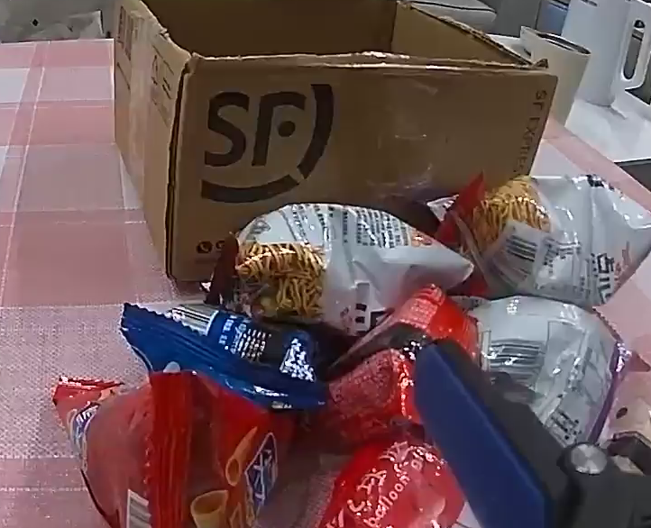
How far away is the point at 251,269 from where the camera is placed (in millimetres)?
217

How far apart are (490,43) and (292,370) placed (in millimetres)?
290

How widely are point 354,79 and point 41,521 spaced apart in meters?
0.246

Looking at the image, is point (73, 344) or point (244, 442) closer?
point (244, 442)

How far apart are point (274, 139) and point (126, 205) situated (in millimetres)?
150

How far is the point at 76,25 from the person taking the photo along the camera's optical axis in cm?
211.7

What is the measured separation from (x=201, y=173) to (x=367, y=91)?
9.3 centimetres

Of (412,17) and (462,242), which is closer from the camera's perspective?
(462,242)

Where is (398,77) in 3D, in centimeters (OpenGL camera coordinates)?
(4.1, 9.4, -27.4)

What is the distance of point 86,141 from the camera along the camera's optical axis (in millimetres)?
417

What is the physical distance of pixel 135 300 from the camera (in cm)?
29.7

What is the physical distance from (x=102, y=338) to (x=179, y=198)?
3.32 inches

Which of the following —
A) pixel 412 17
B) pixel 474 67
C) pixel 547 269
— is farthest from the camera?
pixel 412 17

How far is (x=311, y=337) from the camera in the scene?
0.785 feet

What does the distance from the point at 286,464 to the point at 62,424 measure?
10.2 cm

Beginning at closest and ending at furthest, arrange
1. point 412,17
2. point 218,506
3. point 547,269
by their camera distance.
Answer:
1. point 218,506
2. point 547,269
3. point 412,17

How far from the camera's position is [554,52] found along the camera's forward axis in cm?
83.6

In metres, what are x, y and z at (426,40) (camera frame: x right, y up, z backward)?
(0.092, 0.182, -0.436)

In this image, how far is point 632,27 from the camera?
1096 millimetres

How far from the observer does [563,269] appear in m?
0.246

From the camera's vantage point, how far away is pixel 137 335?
205 millimetres

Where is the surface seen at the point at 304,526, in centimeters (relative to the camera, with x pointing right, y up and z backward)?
(-0.3, -11.1, -21.6)

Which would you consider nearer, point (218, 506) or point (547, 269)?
point (218, 506)
